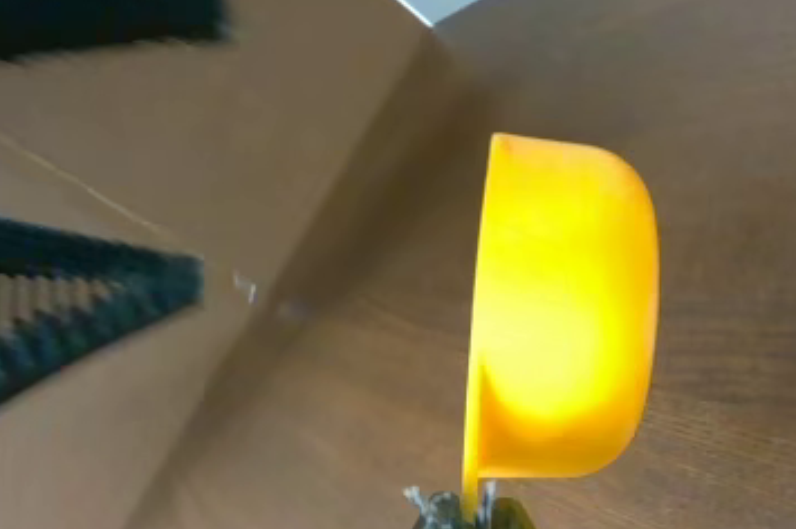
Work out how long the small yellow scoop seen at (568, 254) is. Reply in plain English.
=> Measured along its longest side, the small yellow scoop seen at (568, 254) is about 1.8 inches.
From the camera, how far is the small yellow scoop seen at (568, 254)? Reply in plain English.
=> The small yellow scoop seen at (568, 254) lies at roughly 3.8 inches from the camera.
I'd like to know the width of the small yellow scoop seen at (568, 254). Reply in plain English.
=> For the small yellow scoop seen at (568, 254), the width is 1.0 inches.
